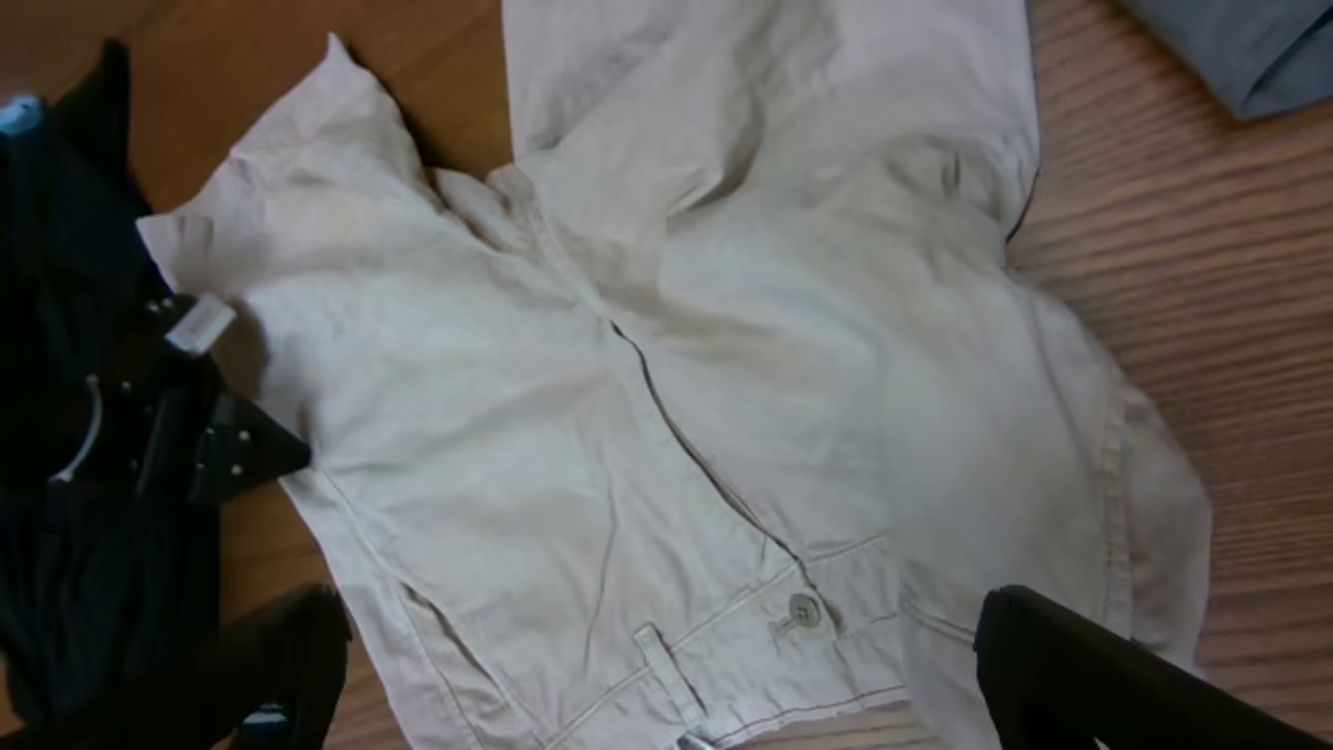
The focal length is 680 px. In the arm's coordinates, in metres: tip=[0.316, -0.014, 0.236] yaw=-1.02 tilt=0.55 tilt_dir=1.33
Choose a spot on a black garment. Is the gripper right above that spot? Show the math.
Black garment: pixel (1256, 42)
Where the gripper would land: (870, 425)
Offset right in the image ~ 0.127 m
Offset up in the image ~ 0.139 m
Image right, in the arm's axes = (cos(yaw), sin(yaw)) = (cos(-1.02), sin(-1.02)) = (0.523, -0.852)
Image up, in the arm's axes = (-sin(yaw), cos(yaw)) = (0.852, 0.523)
Move = offset right * image right + offset up * image up = 0.127 * (0.523, -0.852) + 0.139 * (0.852, 0.523) = (0.185, -0.036) m
New position = tip + move = (0.316, -0.014) + (0.185, -0.036) = (0.501, -0.050) m
Length of the move = sqrt(0.185**2 + (-0.036)**2) = 0.188 m
Lined up (within 0.02 m)? 0.188 >= 0.02, so no
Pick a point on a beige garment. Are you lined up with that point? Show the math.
Beige garment: pixel (692, 398)
Where the gripper would land: (870, 425)
Offset right in the image ~ -0.085 m
Offset up in the image ~ 0.010 m
Image right, in the arm's axes = (cos(yaw), sin(yaw)) = (cos(-1.02), sin(-1.02)) = (0.523, -0.852)
Image up, in the arm's axes = (-sin(yaw), cos(yaw)) = (0.852, 0.523)
Move = offset right * image right + offset up * image up = -0.085 * (0.523, -0.852) + 0.010 * (0.852, 0.523) = (-0.036, 0.078) m
New position = tip + move = (0.316, -0.014) + (-0.036, 0.078) = (0.280, 0.064) m
Length of the move = sqrt((-0.036)**2 + 0.078**2) = 0.086 m
Lined up (within 0.02 m)? 0.086 >= 0.02, so no
